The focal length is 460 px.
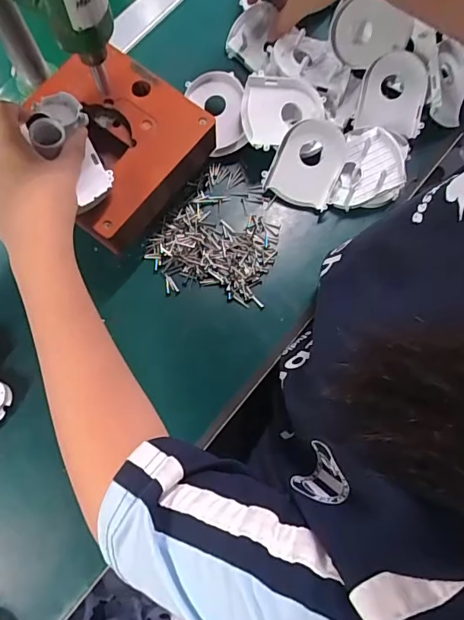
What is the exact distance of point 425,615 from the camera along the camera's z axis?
16.3 cm

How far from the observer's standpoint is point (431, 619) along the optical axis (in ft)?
0.529

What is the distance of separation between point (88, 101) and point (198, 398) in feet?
0.949

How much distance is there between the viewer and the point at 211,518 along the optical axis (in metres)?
0.253

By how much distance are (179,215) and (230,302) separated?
0.103 metres

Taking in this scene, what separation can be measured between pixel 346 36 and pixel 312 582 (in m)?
0.477

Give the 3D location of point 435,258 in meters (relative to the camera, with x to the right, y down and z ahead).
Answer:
(0.134, -0.034, 0.304)

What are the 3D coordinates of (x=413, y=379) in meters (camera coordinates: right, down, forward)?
(0.093, 0.036, 0.235)

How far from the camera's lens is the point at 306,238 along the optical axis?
0.462m

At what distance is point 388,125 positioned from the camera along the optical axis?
0.474 meters

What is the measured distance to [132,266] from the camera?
1.508ft

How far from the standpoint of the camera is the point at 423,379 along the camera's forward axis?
231 millimetres

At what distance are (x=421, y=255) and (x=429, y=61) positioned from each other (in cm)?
27.9

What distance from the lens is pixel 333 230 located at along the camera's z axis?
460mm

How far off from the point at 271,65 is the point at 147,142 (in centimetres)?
17.6

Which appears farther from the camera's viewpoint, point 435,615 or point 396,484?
point 396,484

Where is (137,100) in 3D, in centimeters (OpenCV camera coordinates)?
(-8.7, -19.2, 42.0)

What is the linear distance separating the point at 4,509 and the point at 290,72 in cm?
49.8

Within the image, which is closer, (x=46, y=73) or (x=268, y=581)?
(x=268, y=581)

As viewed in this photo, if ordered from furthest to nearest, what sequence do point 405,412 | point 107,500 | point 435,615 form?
1. point 107,500
2. point 405,412
3. point 435,615

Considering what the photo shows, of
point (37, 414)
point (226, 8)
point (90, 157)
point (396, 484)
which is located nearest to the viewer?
point (396, 484)

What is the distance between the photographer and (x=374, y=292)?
32.7cm

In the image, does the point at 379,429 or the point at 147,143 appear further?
the point at 147,143
